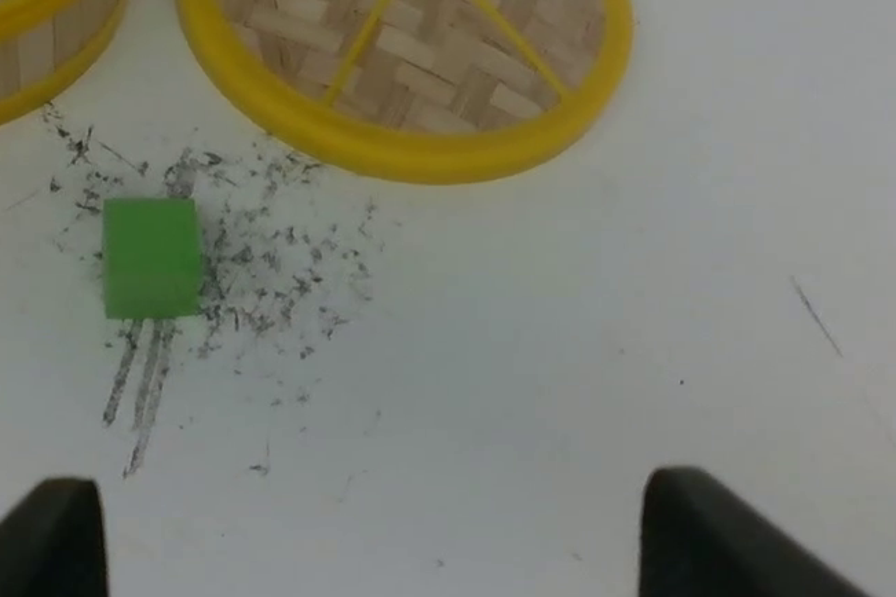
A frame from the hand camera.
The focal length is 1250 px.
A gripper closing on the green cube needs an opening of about 36 mm.
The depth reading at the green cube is 471 mm.
